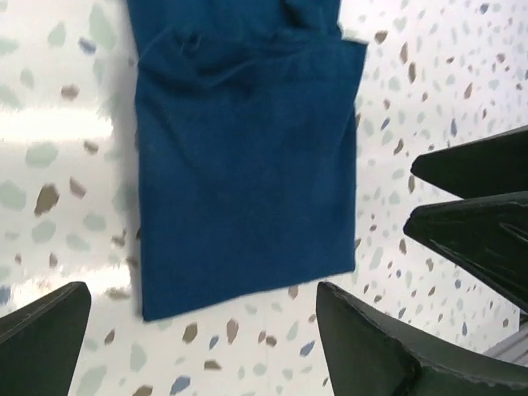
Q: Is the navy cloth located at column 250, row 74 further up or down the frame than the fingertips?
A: Up.
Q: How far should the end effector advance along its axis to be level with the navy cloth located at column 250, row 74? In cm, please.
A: 19.3 cm.
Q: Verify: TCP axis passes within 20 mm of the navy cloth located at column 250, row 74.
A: No.
